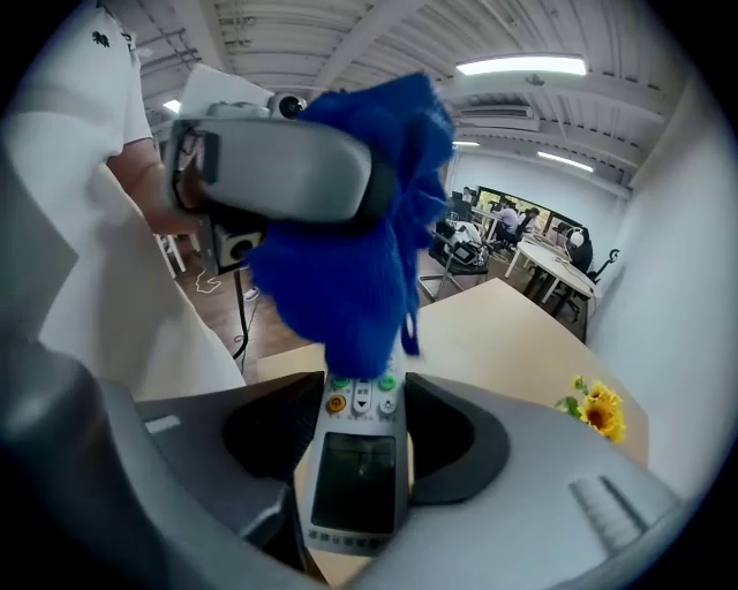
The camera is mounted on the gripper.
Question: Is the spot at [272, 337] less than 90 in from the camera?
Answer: Yes.

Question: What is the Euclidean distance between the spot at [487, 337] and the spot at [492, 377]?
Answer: Roughly 5.4 in.

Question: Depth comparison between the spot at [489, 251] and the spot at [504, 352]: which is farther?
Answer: The spot at [489, 251].

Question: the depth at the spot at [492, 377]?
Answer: Roughly 13.3 in.

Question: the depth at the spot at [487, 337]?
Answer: Roughly 17.4 in.

